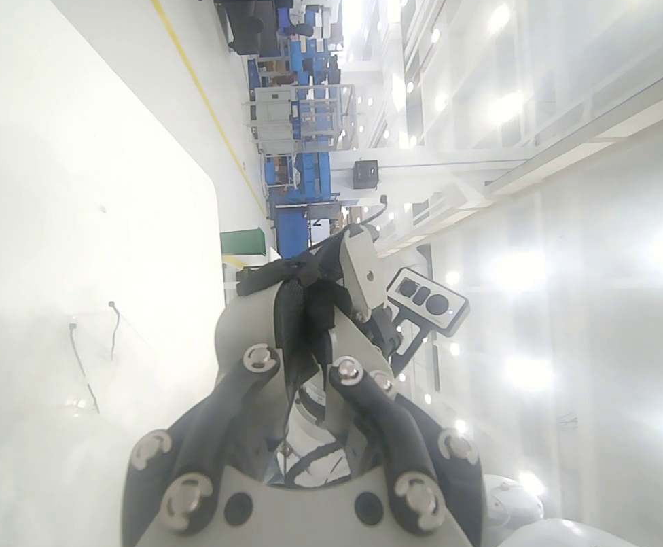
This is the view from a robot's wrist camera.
If you measured straight from point (414,93) to point (565,326) with a ruler, what would you get (centimeters)?
554 centimetres
Where along the depth axis is point (395,73), counting from the camera (centimeters)?
694 centimetres
What's the camera's distance to point (632,432) (centimeters)?
483 centimetres
Tell me the distance between the camera and point (454,199). (in centimeters)
675 centimetres
What distance separates point (73,168) from the camera (centimeters)?
29 centimetres
distance from camera to point (414,93) (centimeters)?
704 centimetres
Compute the depth of point (605,217) in camera coordinates. (in centimeters)
488 centimetres
